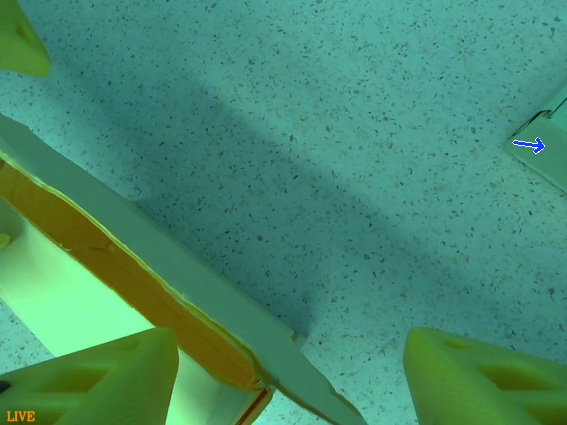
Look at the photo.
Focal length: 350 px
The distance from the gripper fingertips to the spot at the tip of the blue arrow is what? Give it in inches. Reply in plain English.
The spot at the tip of the blue arrow is 8.0 inches away.
